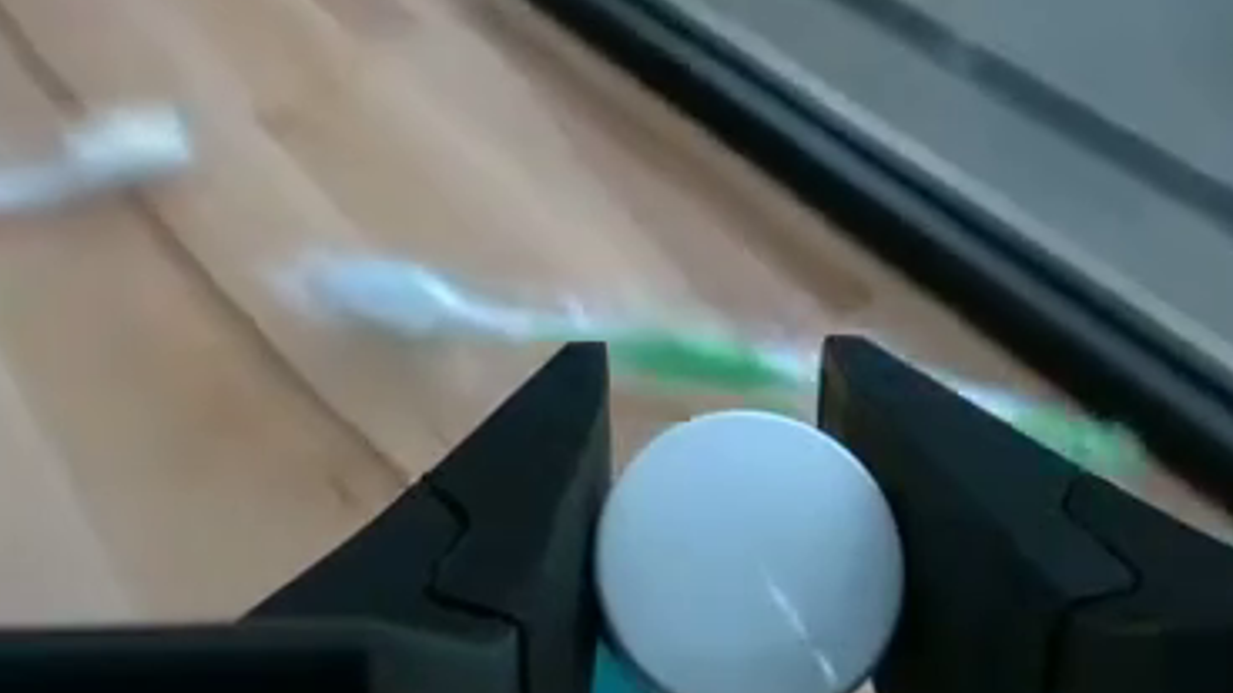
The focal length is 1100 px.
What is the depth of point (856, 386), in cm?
10.0
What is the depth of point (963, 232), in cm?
27.3
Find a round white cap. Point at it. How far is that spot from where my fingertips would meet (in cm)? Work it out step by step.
Where the fingertips would meet: at (735, 402), depth ≈ 10.9 cm
Round white cap: at (752, 554), depth ≈ 7.8 cm
Ahead = object depth − fingertip depth = 7.8 − 10.9 = -3.1 cm
Right of the fingertips ≈ -0.2 cm
Down from the fingertips ≈ 0.6 cm
Distance = √(ahead² + right² + down²) = √((-3.1)² + (-0.2)² + 0.6²) = 3.2 cm
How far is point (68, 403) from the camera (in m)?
0.251
